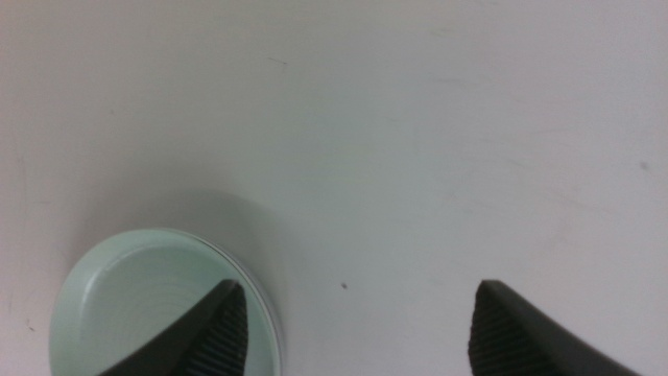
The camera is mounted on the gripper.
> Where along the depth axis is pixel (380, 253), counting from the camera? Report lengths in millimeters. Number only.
317
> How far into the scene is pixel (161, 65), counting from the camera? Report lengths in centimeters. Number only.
36.2
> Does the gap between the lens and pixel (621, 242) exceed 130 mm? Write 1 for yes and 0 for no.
1
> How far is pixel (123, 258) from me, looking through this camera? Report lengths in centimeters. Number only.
35.9
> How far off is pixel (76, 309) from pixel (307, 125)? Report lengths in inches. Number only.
9.1
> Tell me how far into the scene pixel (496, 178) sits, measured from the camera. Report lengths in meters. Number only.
0.296
